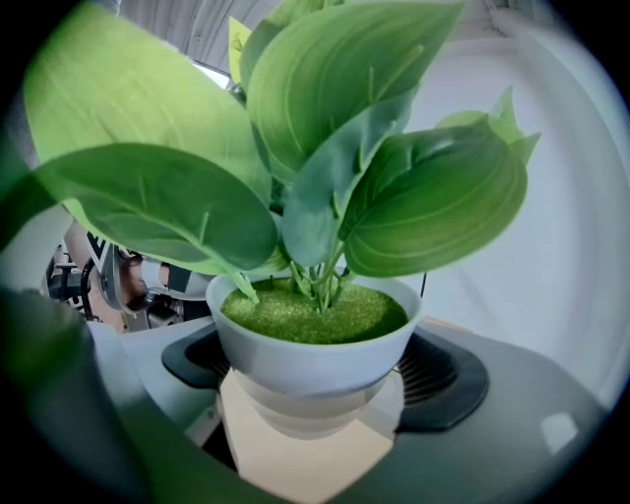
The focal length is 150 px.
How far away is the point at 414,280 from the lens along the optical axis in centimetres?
58.6

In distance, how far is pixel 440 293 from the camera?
0.50 meters
